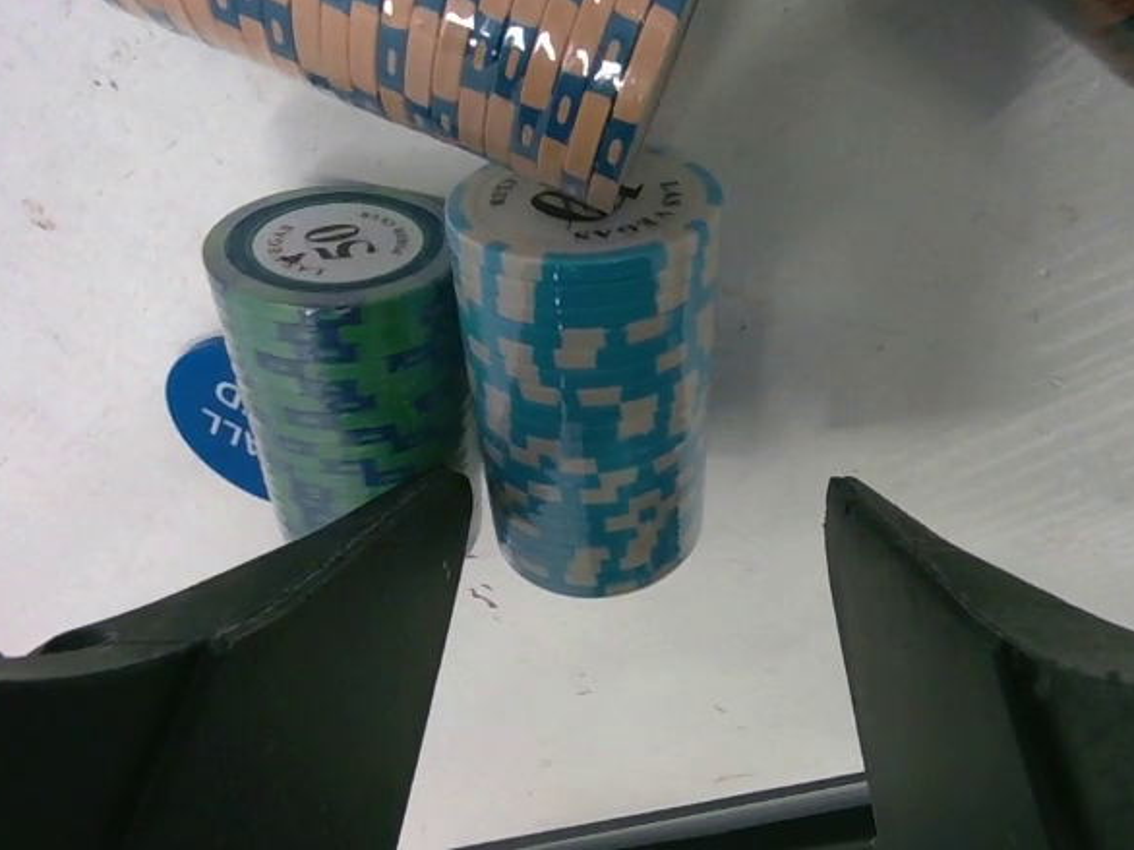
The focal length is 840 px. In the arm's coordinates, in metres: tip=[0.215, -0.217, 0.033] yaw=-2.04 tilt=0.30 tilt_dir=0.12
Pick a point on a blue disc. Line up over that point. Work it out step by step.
Blue disc: pixel (206, 399)
Going straight down, the gripper lands at: (641, 490)
Offset right in the picture ≈ -0.105 m
Offset up in the picture ≈ -0.009 m (as if seen from straight overhead; perspective puts the point's pixel above the landing spot)
Picture right, in the arm's axes = (cos(yaw), sin(yaw)) = (cos(-2.04), sin(-2.04)) = (-0.452, -0.892)
Picture up, in the arm's axes = (-sin(yaw), cos(yaw)) = (0.892, -0.452)
Move = offset right · picture right + offset up · picture up = -0.105 · (-0.452, -0.892) + (-0.009) · (0.892, -0.452) = (0.039, 0.098) m
Goal = tip + move = (0.215, -0.217) + (0.039, 0.098) = (0.254, -0.119) m
Length of the move = √(0.039² + 0.098²) = 0.105 m
Lined up before moving (within 0.02 m)? 0.105 ≥ 0.02, so no
